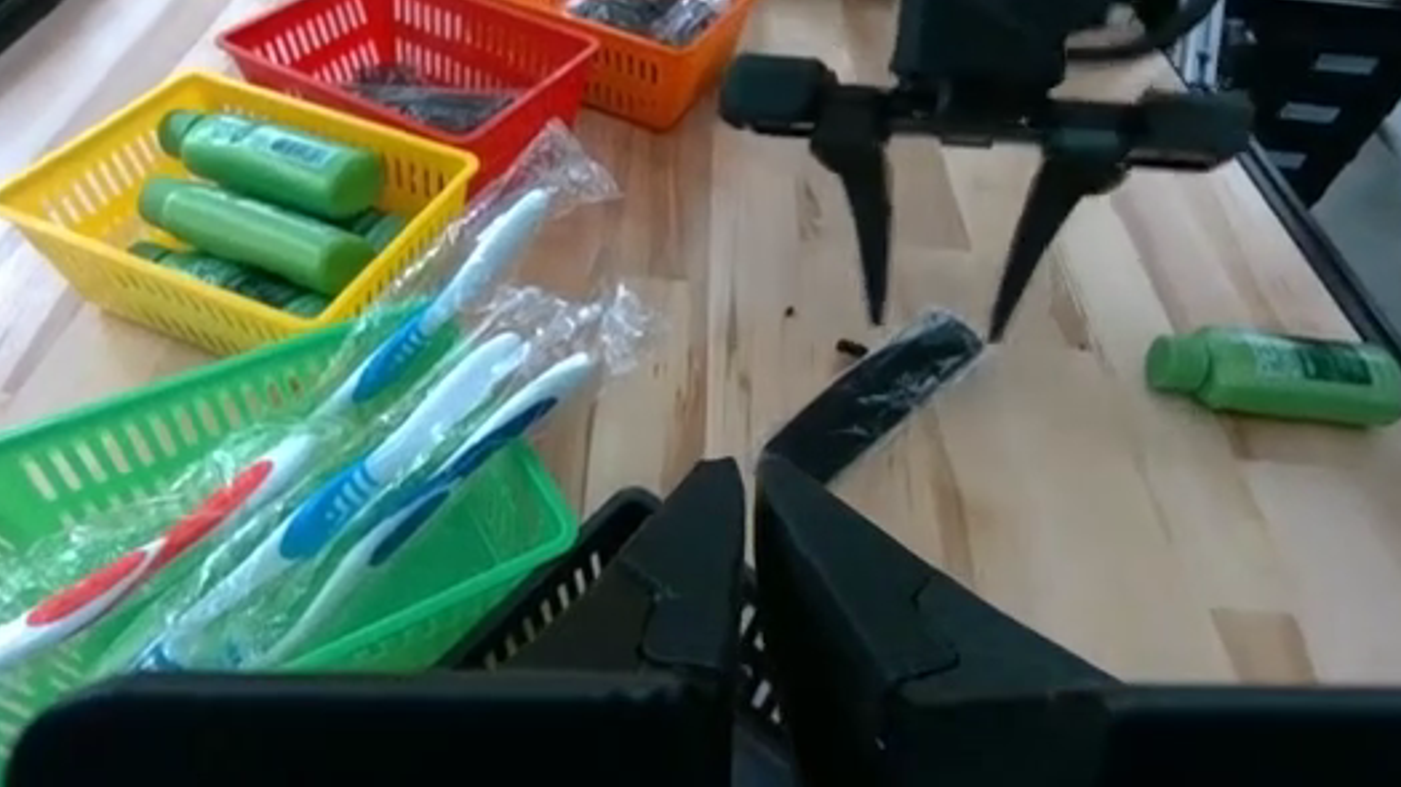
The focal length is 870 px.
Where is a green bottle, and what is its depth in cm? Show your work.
Location: (1252, 372)
Edges: (1273, 414), (1282, 337)
Apparent size = sqrt((1282 - 1273)^2 + (414 - 337)^2) = 78 px
True size ≈ 3.4 cm
Depth = focal length * true size / apparent size = 870 * 3.4 / 78 = 37.9 cm
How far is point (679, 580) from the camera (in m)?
0.073
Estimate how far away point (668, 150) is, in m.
0.486
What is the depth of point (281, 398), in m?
0.301
